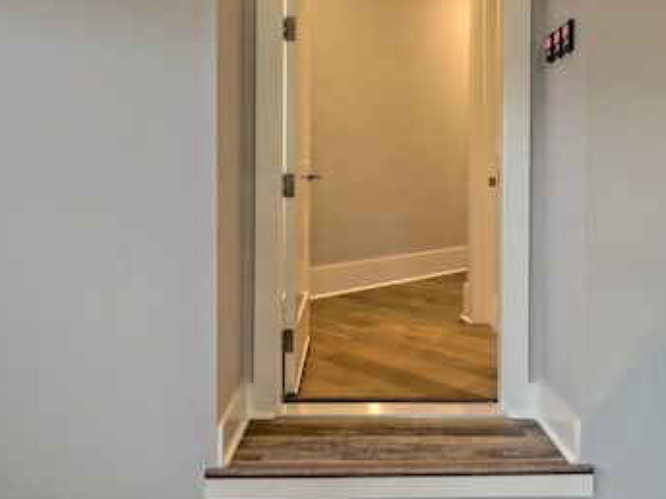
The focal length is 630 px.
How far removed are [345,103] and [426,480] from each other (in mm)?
3235

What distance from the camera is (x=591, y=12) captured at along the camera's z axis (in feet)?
5.33

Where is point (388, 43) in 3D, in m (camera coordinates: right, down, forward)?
(0.43, -1.59, 4.77)

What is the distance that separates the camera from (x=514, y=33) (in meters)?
1.98

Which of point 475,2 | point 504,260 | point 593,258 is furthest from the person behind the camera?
point 475,2

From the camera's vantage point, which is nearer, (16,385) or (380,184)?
(16,385)

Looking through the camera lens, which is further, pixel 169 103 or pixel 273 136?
pixel 273 136

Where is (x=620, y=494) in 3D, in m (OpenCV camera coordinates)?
(0.78, 0.66, 1.71)

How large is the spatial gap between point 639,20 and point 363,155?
10.2 ft

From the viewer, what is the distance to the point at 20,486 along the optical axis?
182cm

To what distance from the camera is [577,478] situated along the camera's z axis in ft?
5.60

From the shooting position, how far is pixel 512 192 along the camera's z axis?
2.03 meters

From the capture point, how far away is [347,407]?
7.30 feet

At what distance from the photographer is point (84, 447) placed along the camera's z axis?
1.81 m

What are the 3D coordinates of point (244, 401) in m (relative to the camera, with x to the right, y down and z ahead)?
(-0.28, 0.49, 2.13)

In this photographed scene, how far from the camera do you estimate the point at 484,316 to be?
353 cm

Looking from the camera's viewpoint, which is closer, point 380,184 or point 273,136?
point 273,136

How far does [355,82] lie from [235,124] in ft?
9.10

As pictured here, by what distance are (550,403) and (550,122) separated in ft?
2.87

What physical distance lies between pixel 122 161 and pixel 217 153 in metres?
0.25

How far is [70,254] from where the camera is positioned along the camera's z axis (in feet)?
5.83

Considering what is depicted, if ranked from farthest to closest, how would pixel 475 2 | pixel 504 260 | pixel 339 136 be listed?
pixel 339 136 > pixel 475 2 > pixel 504 260

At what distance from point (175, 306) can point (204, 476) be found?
1.52ft
